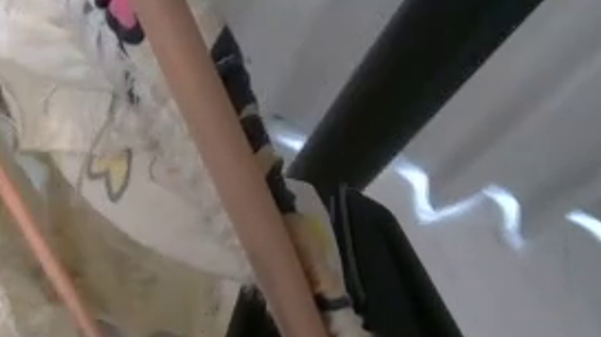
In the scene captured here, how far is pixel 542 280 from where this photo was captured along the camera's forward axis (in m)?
1.346

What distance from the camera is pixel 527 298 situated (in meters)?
1.319

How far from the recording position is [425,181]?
1304 millimetres

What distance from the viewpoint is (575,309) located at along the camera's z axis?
134.4cm

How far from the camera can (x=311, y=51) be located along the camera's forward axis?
3.205 ft

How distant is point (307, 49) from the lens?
3.181 ft
